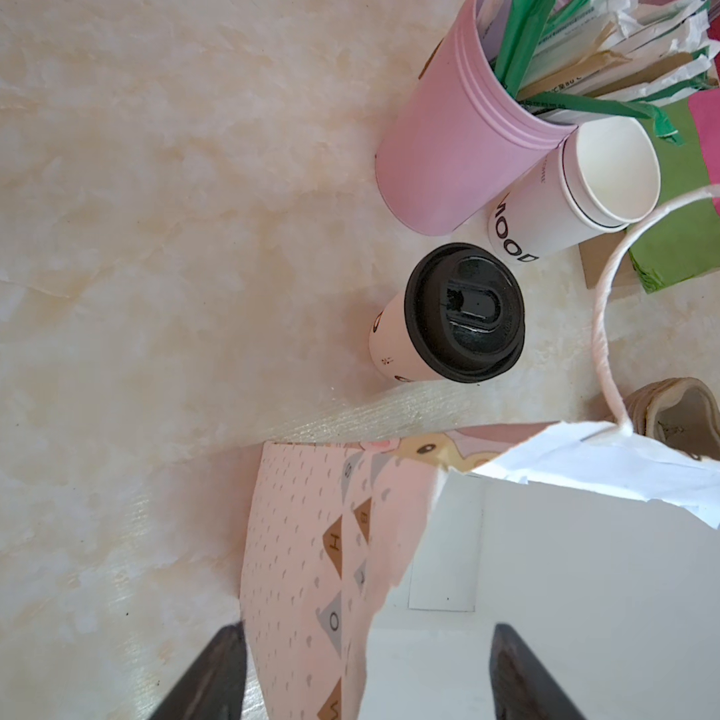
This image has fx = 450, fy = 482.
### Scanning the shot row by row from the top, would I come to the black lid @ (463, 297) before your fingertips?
Yes.

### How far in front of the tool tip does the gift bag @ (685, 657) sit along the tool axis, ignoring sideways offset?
0.08 meters or so.

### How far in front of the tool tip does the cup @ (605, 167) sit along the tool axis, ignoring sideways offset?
0.31 meters or so.

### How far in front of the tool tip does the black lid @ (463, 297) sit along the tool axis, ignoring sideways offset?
0.22 meters or so.

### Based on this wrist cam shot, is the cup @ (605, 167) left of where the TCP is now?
No.

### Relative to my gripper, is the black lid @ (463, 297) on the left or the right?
right

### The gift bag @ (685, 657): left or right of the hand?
Pretty sure it's right.

